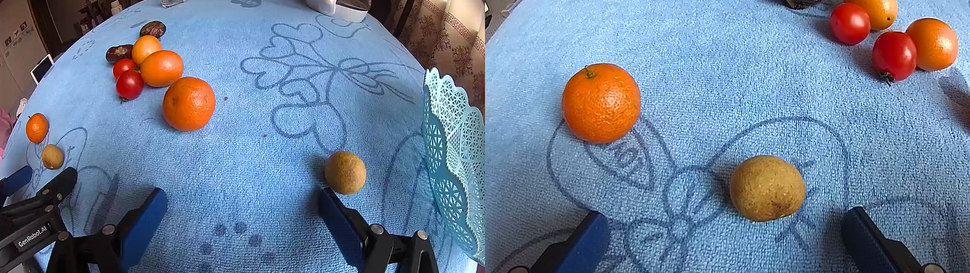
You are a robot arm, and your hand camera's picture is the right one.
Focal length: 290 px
How far apart, point to point, are the mandarin near [601, 103] and the blue tablecloth near [710, 65]? A rough figure will do. Somewhere around 7 cm.
Before I do anything, I need to know how wide the tan longan near [766, 187] is. A rough figure will do. About 3 cm, judging by the image.
